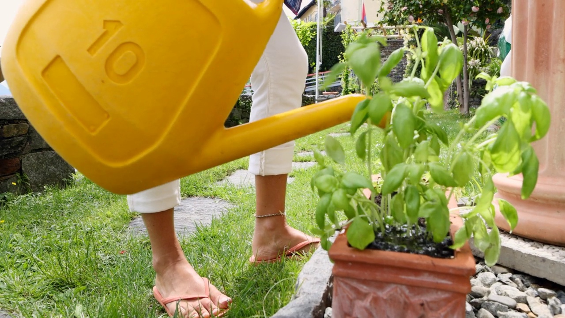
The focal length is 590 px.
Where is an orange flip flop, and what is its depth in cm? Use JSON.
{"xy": [184, 298], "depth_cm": 119.5}
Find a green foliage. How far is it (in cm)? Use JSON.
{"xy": [427, 151], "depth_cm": 83.2}
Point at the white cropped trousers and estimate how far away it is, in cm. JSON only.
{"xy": [266, 102], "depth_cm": 134.4}
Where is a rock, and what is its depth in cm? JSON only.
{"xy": [46, 169], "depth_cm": 255.2}
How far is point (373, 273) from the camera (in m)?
0.85
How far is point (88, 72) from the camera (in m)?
0.81
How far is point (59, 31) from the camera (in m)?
0.81
